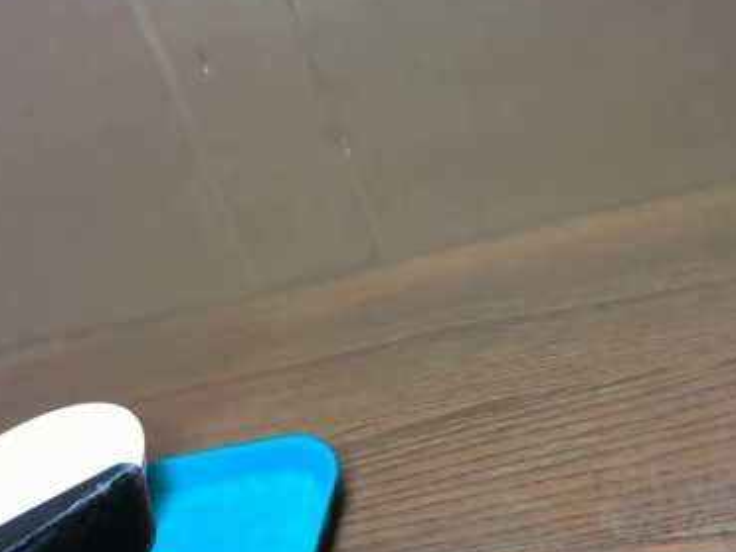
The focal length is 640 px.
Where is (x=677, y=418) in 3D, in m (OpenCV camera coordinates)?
(0.168, 0.078, 0.330)

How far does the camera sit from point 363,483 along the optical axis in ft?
1.25

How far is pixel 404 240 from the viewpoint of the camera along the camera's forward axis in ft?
2.11

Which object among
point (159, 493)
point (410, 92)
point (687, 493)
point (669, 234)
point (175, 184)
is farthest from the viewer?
point (175, 184)

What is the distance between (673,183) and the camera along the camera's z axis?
0.56 m

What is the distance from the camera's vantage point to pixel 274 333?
0.60m

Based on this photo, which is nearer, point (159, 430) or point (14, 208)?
point (159, 430)

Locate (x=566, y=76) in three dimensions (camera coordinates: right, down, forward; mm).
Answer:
(174, -175, 539)

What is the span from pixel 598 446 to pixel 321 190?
1.273 ft

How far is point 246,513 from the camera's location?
0.39m

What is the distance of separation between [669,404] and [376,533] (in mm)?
175

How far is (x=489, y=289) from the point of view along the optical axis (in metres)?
0.53

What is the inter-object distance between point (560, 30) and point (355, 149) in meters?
0.21

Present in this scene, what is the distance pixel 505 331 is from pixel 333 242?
0.815 feet

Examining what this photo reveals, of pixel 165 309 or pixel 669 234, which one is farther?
pixel 165 309

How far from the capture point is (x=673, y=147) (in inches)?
21.42

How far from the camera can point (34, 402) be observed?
648 millimetres

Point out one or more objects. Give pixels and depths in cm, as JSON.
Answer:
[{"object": "tray", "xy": [256, 493], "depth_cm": 40.4}]
